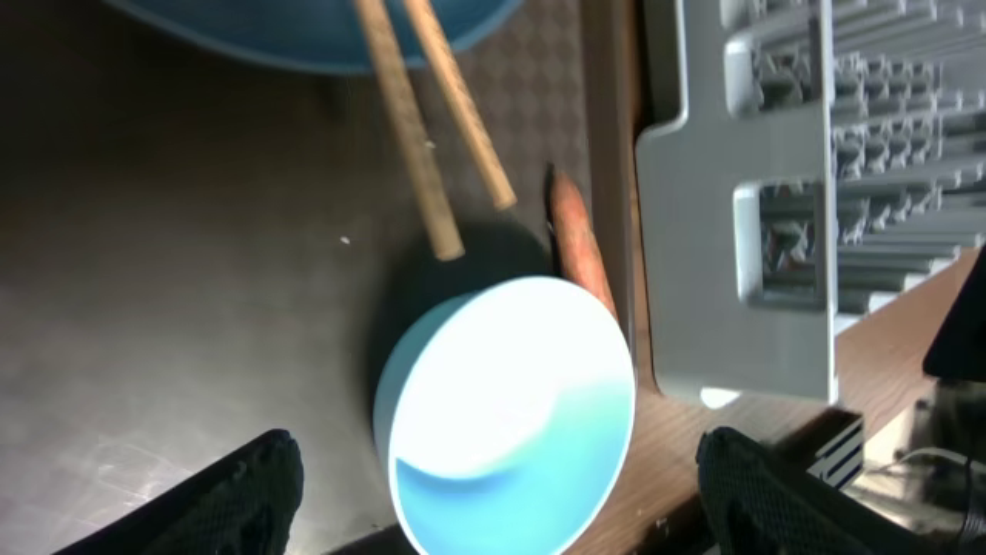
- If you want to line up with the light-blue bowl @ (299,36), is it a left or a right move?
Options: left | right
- left
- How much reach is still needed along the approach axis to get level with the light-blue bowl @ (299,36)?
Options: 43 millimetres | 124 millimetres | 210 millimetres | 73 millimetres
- 124 millimetres
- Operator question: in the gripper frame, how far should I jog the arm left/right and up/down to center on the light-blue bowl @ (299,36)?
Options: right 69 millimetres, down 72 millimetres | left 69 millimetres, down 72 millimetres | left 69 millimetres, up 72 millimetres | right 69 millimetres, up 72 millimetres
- left 69 millimetres, up 72 millimetres
